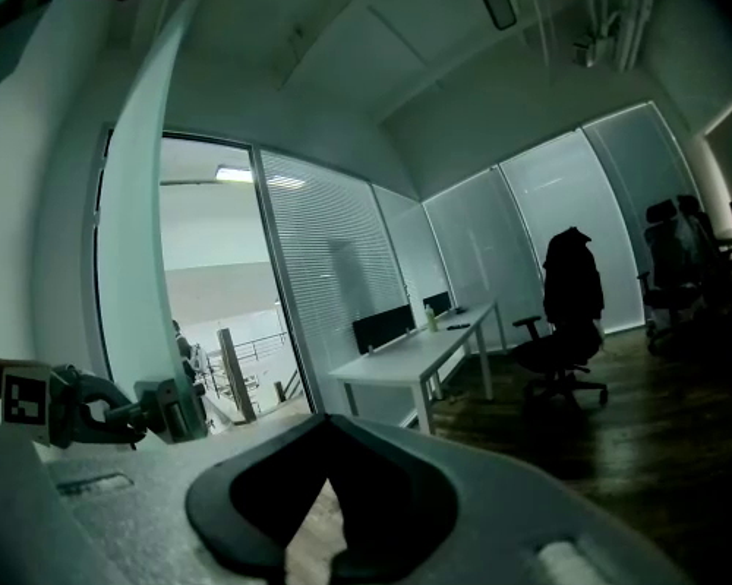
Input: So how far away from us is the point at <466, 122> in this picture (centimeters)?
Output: 244.7 centimeters.
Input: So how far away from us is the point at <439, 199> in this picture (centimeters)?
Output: 292.9 centimeters.
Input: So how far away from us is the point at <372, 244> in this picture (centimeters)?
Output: 190.8 centimeters.
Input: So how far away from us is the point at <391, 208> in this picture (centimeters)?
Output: 233.6 centimeters.
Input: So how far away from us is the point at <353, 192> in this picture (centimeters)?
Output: 191.8 centimeters.
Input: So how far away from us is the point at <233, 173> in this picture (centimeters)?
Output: 197.1 centimeters.
